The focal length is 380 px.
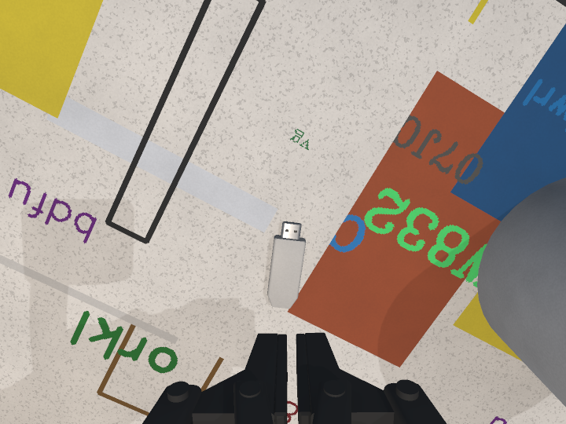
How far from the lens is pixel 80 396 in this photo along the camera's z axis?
18.9 cm

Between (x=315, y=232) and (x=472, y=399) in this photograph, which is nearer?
(x=315, y=232)

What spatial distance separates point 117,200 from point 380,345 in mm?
138

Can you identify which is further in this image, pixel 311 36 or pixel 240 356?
pixel 240 356

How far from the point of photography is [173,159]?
0.519 feet

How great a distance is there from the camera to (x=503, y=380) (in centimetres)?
18.7

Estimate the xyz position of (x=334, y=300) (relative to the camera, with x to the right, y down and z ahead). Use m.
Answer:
(0.024, 0.041, 0.175)

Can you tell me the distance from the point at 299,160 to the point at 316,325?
7.8cm

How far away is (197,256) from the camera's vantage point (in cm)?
17.0

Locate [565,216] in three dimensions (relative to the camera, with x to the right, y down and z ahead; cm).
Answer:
(10.3, 0.2, 13.8)

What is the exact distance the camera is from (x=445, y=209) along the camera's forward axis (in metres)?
0.164

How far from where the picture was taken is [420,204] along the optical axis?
6.43 inches

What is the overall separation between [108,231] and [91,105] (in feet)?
0.174

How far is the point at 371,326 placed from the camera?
0.587 ft

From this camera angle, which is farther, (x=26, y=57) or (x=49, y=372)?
(x=49, y=372)

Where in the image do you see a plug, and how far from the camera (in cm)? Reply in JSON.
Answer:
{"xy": [286, 265], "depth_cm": 16.5}

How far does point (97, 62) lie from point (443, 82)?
13.6 centimetres

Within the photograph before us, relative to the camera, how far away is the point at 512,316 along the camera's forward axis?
0.146 m
